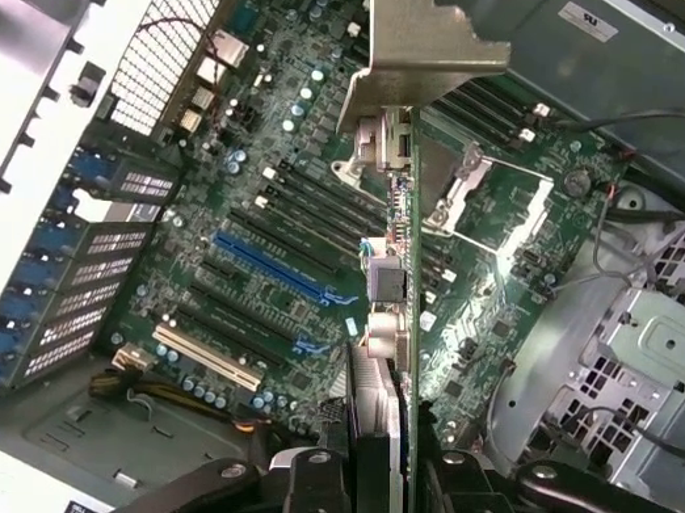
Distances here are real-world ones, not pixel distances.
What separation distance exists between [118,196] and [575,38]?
274 millimetres

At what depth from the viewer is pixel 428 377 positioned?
39.4cm

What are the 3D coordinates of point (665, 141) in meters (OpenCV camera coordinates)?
(0.216, -0.077, 0.342)

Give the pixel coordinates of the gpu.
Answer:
(408,278)

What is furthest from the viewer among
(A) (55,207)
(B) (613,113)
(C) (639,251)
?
(C) (639,251)

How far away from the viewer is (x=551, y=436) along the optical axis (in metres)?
0.336

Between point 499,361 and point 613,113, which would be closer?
point 613,113

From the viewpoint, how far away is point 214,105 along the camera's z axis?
0.371m

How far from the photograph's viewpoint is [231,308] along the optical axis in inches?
15.14

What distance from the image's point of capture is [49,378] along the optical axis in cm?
32.2

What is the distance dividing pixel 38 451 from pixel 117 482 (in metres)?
0.042

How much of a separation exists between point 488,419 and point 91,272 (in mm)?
277

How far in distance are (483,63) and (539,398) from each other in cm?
37.4

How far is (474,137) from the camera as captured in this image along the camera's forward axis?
0.382m

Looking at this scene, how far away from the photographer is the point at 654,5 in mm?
234

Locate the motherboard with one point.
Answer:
[256,211]

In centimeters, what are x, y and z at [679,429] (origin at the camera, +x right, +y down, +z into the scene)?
(21.5, 11.0, 32.1)

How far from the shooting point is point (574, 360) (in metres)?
0.412

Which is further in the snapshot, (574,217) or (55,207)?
(574,217)
